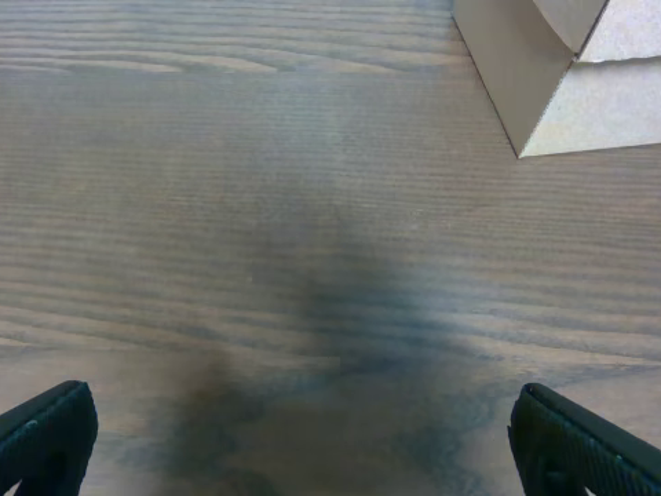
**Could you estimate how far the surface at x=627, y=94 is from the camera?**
Approx. 0.215 meters.

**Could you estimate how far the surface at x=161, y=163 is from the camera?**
Approx. 0.239 meters.

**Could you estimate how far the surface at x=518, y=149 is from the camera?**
Approx. 0.244 meters.

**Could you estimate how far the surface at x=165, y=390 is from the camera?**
Approx. 0.179 meters.

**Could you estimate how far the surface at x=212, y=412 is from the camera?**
Approx. 0.175 meters.

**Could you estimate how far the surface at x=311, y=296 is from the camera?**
Approx. 0.201 meters.

